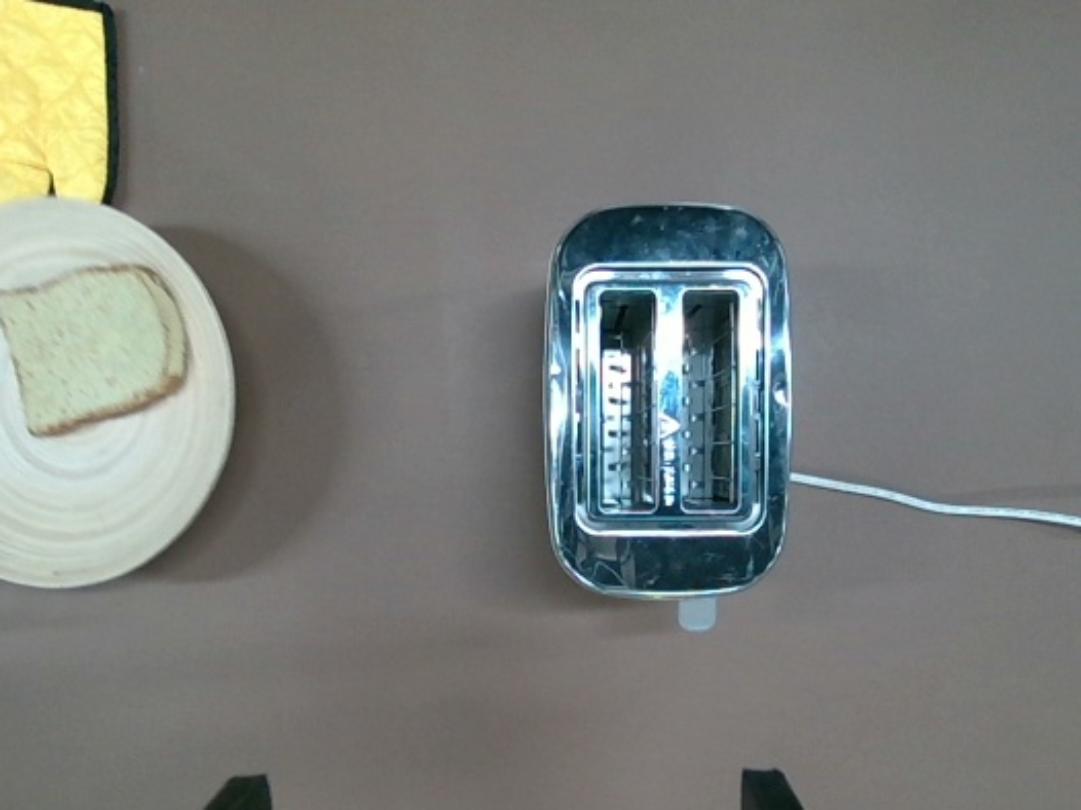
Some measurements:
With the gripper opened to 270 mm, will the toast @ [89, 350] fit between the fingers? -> Yes.
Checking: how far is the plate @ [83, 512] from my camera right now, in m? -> 0.669 m.
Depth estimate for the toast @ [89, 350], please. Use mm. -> 650 mm.
